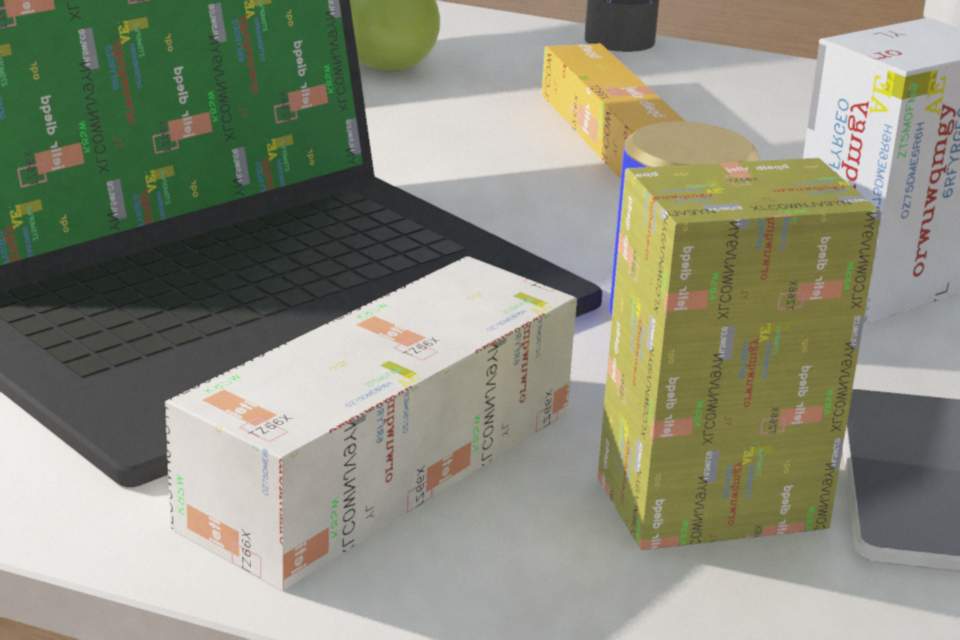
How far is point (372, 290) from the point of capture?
0.996 m

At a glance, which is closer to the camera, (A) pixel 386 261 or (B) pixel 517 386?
(B) pixel 517 386

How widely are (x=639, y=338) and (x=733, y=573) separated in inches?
4.50

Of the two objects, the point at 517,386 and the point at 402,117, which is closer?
the point at 517,386

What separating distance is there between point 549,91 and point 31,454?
596mm

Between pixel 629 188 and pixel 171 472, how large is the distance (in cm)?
24.0

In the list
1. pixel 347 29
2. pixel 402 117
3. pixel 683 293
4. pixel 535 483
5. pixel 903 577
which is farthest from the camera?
pixel 402 117

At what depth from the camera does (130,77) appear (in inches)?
40.21

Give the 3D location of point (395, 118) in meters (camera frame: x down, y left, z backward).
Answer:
(-0.148, 0.062, -1.280)

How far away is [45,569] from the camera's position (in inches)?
29.96

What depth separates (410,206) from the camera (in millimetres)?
1106

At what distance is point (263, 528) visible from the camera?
0.748m

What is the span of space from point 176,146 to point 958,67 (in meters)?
0.457

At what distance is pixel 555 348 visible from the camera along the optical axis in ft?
2.862

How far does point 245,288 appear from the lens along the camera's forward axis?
988 mm

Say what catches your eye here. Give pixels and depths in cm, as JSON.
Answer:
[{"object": "box", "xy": [733, 348], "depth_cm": 75.7}]

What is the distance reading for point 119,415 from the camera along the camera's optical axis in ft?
2.814

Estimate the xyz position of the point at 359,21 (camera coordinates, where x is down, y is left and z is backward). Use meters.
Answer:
(-0.228, 0.092, -1.334)
